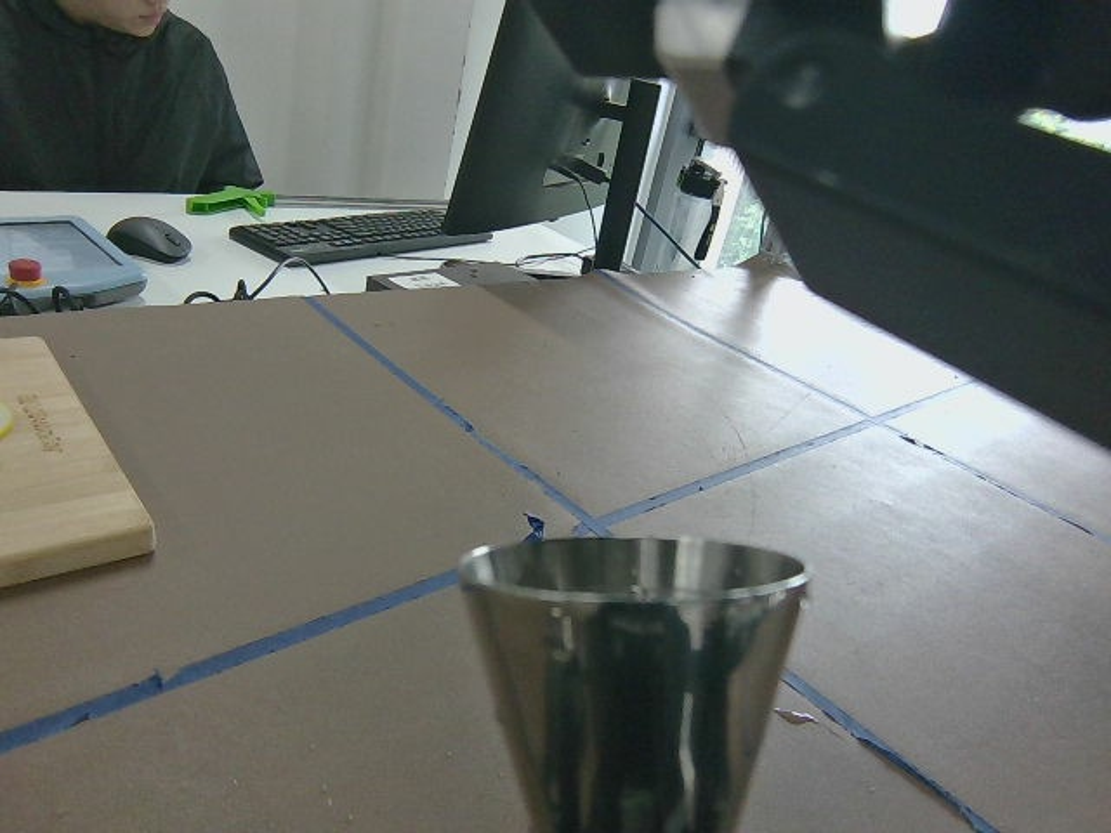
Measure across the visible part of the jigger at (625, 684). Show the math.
True span ≈ 7.7 cm
Opposite edges: (490, 684), (778, 684)
Span in pixels = 778 - 490 = 288 px
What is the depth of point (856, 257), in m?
0.076
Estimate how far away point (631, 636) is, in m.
0.178
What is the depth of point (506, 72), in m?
0.853
